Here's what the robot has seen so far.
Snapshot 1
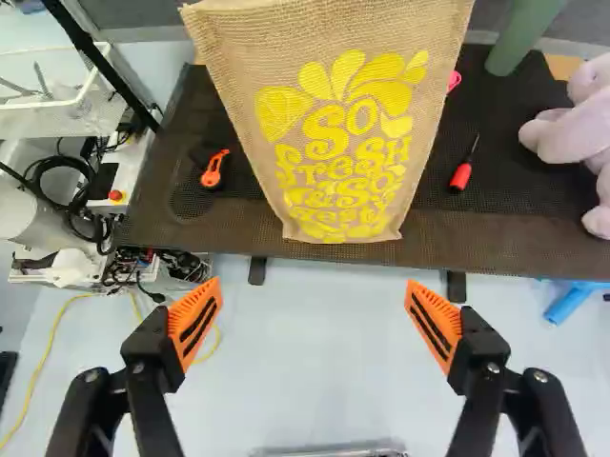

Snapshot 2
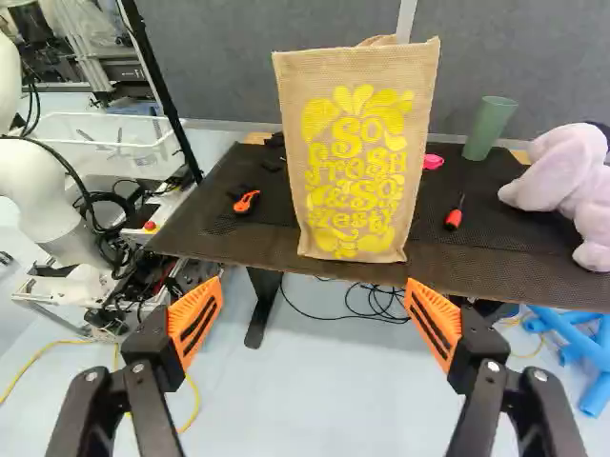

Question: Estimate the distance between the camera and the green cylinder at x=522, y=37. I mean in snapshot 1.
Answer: In camera coordinates, the green cylinder at x=522, y=37 has a depth of 48.5 cm.

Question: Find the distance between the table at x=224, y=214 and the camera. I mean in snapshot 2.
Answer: The camera is separated from the table at x=224, y=214 by 56.8 cm.

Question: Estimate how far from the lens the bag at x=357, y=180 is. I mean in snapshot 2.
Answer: Along the camera's viewing axis, the bag at x=357, y=180 is 35.1 cm out.

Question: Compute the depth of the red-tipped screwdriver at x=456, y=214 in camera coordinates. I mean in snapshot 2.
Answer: The z-distance from the camera to the red-tipped screwdriver at x=456, y=214 is 51.8 cm.

